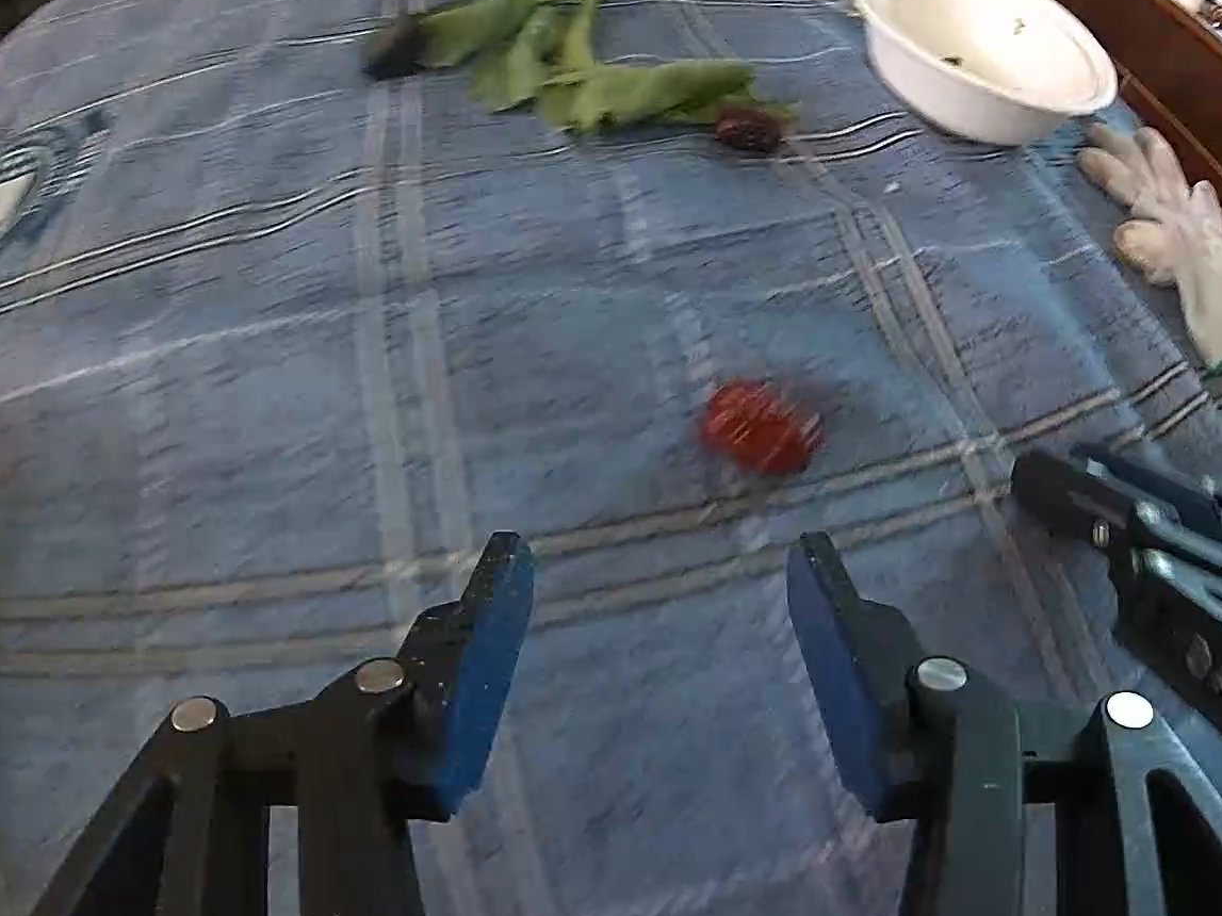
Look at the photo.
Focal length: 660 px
Q: the depth at the dark red fruit @ (x=749, y=422)?
A: 161 mm
Q: Would a 30 mm slot accommodate the dark red fruit @ (x=749, y=422) widthwise? (Y/N)
A: Y
Q: Of the white work glove @ (x=1175, y=239) and the blue plaid cloth, which sits deeper in the scene?
A: the white work glove
Q: How long is the dark red fruit @ (x=749, y=422) from one end to the other?
A: 30 mm
